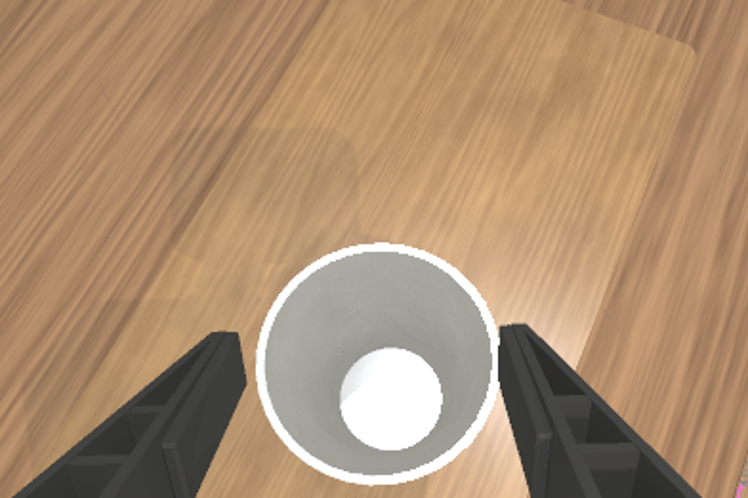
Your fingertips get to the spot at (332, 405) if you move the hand 3.0 centimeters to the left, 11.7 centimeters down and 15.0 centimeters forward.
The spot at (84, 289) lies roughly 29.5 centimeters from the fingertips.
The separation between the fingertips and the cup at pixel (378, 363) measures 20.9 centimeters.
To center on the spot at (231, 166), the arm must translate left.
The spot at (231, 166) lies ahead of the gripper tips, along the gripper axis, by 26.8 centimeters.
